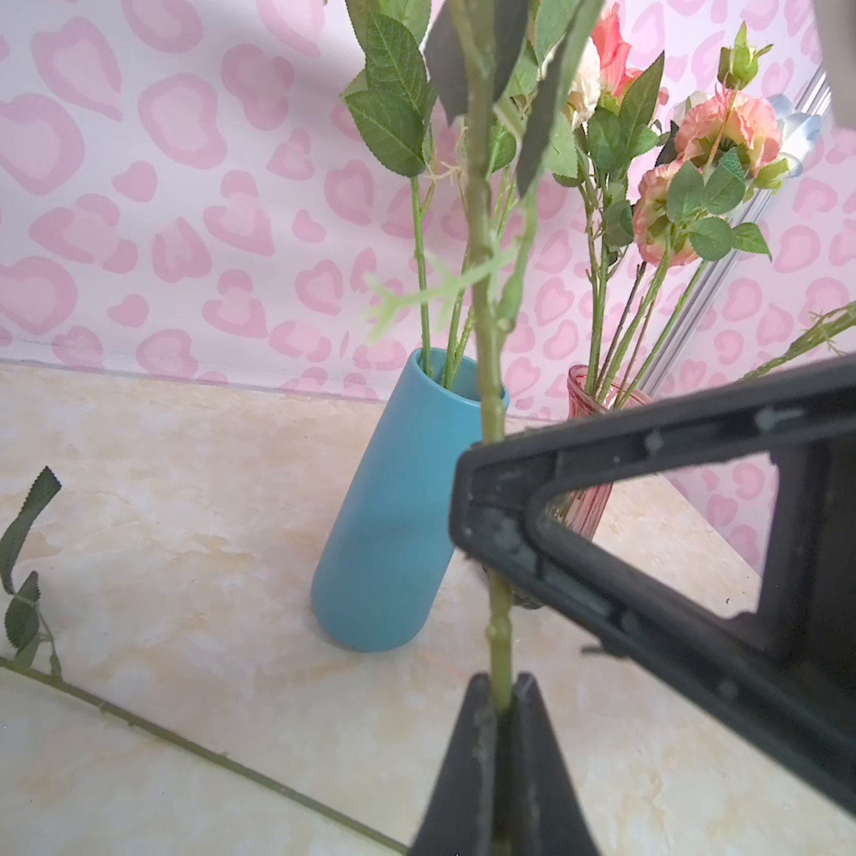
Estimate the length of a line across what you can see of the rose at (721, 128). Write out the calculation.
Actual span ≈ 7.5 cm
Endpoints: (682, 123), (781, 137)
Apparent span = √((781 − 682)² + (137 − 123)²) = 100 px
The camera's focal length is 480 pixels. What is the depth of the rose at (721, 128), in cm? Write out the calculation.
Depth = focal length × actual span ÷ apparent span = 480 × 7.5 ÷ 100 = 36.0 cm
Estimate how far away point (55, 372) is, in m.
0.468
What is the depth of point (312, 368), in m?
0.637
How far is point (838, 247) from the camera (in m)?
0.732
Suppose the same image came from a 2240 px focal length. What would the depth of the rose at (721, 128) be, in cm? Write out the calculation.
Depth = focal length × actual span ÷ apparent span = 2240 × 7.5 ÷ 100 = 168.0 cm
